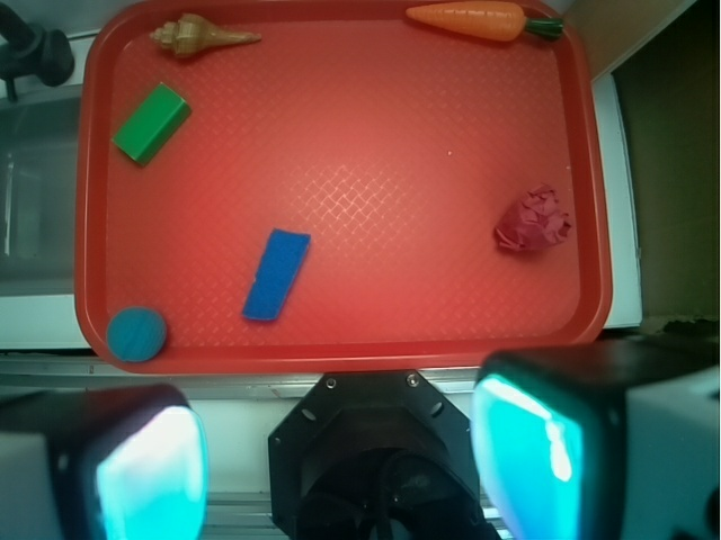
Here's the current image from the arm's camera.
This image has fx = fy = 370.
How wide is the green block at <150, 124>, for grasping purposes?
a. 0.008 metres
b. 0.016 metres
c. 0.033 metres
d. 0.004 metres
c
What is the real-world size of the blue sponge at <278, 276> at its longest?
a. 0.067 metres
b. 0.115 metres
a
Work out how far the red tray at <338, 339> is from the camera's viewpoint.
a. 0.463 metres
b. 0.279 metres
b
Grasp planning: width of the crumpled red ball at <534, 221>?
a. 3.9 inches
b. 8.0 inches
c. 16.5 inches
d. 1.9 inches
d
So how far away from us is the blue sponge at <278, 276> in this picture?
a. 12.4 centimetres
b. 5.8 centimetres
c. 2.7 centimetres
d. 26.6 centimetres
d
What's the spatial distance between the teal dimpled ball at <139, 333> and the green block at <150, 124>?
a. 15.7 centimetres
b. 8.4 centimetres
a
